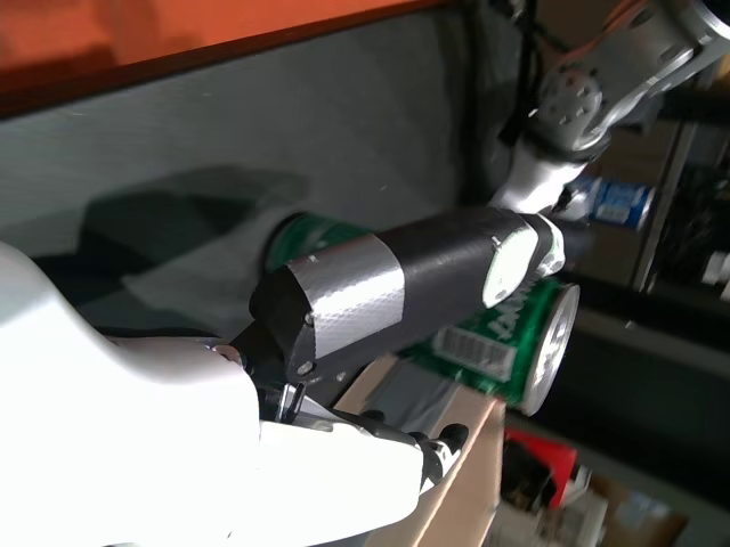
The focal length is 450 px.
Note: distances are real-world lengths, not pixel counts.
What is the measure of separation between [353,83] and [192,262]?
0.412ft

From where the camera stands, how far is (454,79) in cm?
32.7

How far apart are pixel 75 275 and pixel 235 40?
0.108 metres

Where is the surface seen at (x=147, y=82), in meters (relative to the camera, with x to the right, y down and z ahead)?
(-0.073, -0.064, 0.147)

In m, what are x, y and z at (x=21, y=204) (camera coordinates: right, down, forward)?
(-0.099, -0.021, 0.127)

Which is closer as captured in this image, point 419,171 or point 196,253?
point 196,253

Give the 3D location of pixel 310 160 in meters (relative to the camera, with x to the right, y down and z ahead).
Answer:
(-0.029, -0.058, 0.223)

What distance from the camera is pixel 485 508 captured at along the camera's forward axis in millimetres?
408

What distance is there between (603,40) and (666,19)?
3.4cm

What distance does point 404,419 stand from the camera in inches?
10.95

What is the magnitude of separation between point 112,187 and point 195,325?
6.8 cm

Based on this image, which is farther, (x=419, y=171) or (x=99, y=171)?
(x=419, y=171)

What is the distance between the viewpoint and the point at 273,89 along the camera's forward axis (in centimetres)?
19.1

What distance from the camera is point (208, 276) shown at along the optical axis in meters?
0.190

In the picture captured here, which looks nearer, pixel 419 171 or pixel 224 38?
pixel 224 38

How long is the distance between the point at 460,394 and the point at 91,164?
0.237 metres

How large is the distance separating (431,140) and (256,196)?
167 mm

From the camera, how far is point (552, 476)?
1.827 meters

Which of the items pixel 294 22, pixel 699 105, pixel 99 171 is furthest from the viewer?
pixel 699 105

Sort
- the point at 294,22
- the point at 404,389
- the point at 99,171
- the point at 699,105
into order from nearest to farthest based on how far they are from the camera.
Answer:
the point at 99,171
the point at 294,22
the point at 404,389
the point at 699,105

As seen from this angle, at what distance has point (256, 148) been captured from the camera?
19.3 centimetres

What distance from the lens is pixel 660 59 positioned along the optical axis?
25.8 centimetres

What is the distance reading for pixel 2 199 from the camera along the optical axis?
0.123 meters
